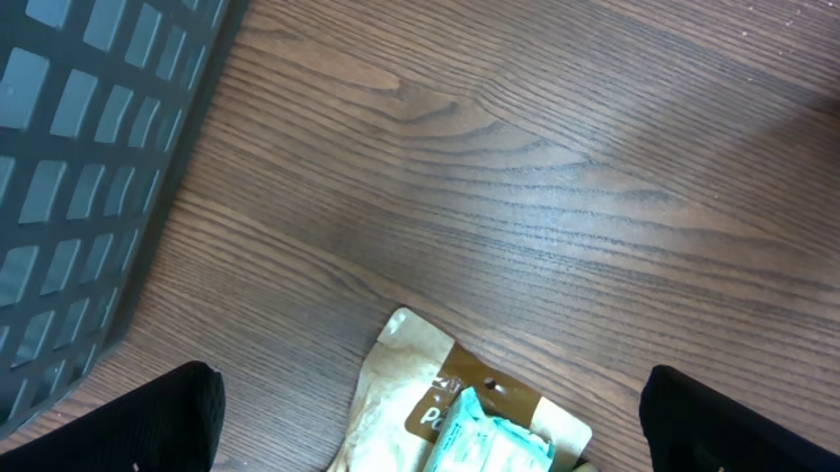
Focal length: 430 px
Check the distance from my fingertips to the pale green wipes pack at [482, 445]. I need it in millimeters.
183 mm
